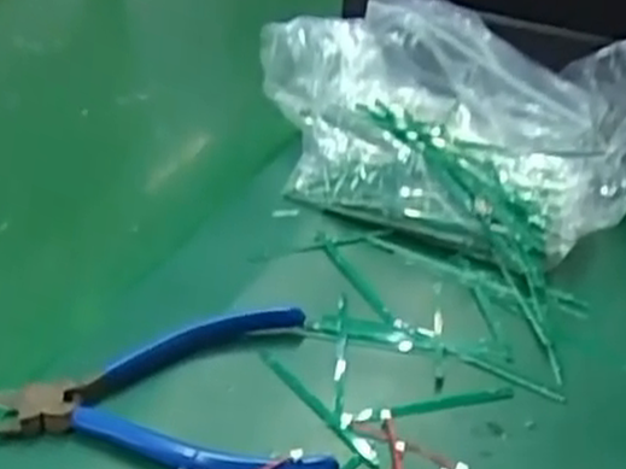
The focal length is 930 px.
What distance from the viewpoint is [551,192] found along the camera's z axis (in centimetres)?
52.1

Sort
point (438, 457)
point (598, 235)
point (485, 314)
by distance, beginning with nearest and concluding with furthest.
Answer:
point (438, 457)
point (485, 314)
point (598, 235)

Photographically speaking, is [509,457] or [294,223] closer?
[509,457]

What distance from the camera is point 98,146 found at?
0.700 meters

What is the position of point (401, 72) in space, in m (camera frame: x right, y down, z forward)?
(0.054, -0.100, 0.576)

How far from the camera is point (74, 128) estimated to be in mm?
693

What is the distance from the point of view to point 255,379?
416 millimetres

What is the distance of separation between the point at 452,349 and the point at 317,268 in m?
0.092

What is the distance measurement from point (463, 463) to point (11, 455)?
0.183m

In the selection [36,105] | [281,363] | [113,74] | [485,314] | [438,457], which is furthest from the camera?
[113,74]

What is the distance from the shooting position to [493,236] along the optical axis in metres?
0.505

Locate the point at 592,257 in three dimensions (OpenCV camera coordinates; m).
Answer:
(0.156, 0.013, 0.519)

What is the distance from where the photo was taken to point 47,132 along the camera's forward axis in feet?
2.279

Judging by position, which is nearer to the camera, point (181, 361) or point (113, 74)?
point (181, 361)

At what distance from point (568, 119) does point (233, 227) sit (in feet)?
0.640

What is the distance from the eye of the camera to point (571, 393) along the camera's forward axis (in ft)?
1.389

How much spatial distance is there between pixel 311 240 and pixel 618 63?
226 mm

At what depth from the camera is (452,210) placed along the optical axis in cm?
51.8

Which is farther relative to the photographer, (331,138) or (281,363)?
(331,138)

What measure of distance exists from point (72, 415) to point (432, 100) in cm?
30.0

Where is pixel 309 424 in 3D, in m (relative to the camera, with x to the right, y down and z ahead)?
(-0.002, 0.082, 0.401)

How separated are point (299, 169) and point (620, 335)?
8.33 inches

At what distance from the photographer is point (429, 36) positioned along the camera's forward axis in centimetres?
54.6
